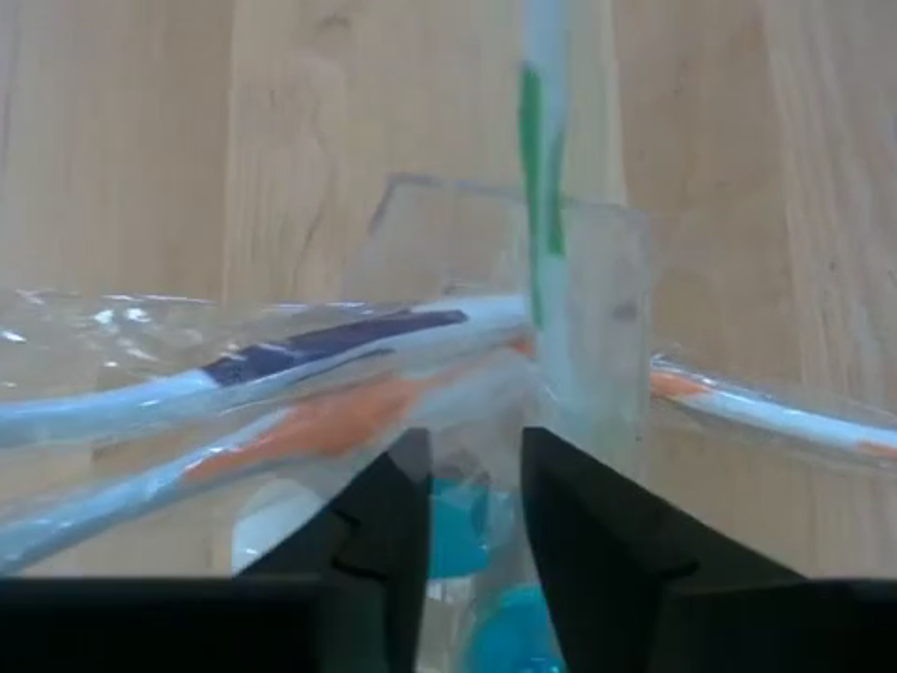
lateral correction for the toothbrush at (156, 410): Left
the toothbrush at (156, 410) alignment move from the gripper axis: 10cm to the left and 4cm down
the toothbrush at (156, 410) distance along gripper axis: 9cm
